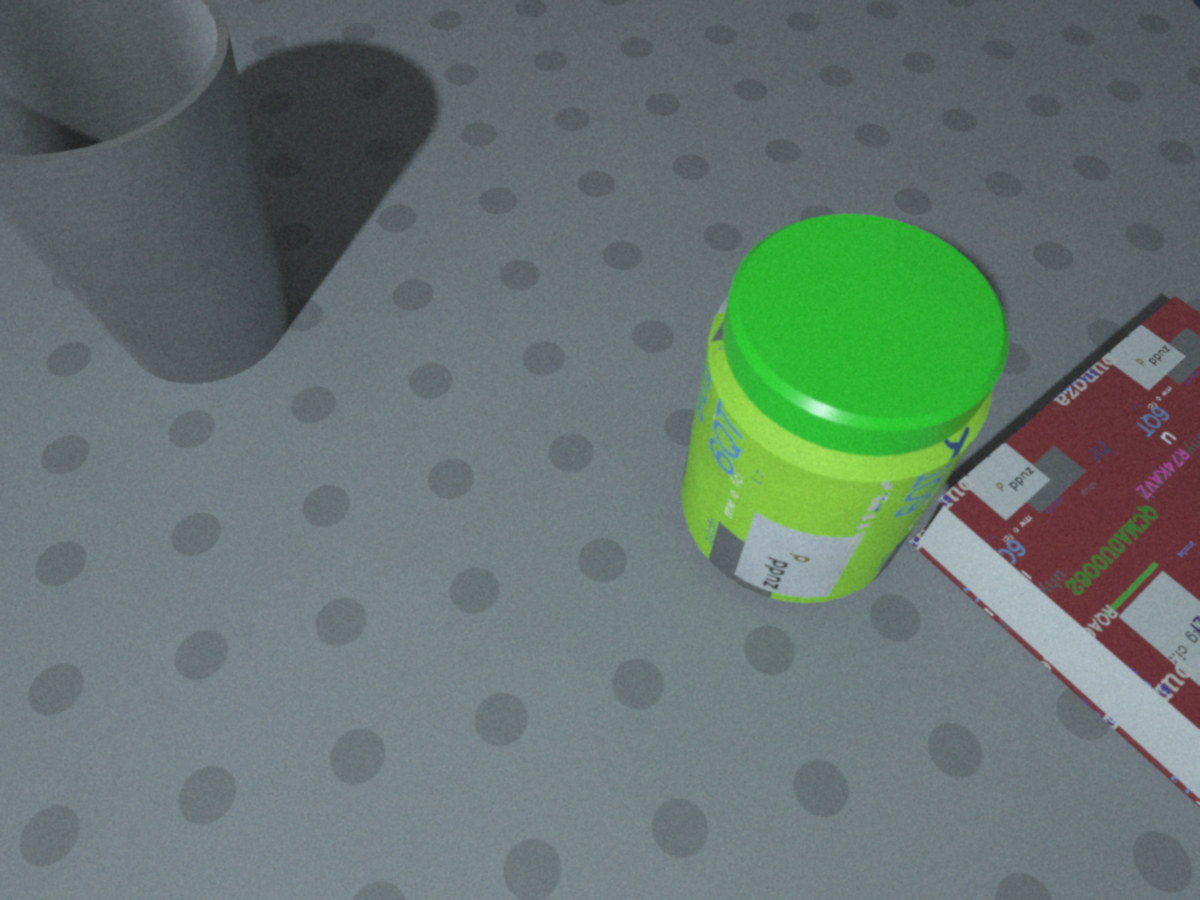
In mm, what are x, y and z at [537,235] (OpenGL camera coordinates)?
(-25, 86, -370)

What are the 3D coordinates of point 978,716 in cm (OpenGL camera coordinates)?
(11.1, -7.8, -27.2)

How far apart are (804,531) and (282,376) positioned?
195 mm

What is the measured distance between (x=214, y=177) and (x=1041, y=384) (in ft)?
0.933

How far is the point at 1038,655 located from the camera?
0.281 meters

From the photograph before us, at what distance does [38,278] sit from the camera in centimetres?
35.4

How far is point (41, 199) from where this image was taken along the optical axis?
0.787 ft

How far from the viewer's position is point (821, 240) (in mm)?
232

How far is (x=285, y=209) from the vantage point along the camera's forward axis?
375 mm

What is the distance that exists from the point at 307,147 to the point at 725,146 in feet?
0.587

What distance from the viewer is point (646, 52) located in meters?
0.431

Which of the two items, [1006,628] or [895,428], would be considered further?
[1006,628]

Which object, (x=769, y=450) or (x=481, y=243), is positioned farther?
(x=481, y=243)

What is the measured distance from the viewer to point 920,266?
0.228 m

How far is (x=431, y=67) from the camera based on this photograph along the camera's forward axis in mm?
423

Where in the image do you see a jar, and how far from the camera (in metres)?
[836,402], 0.206 metres

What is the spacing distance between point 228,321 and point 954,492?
0.238 metres

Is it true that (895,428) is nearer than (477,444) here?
Yes
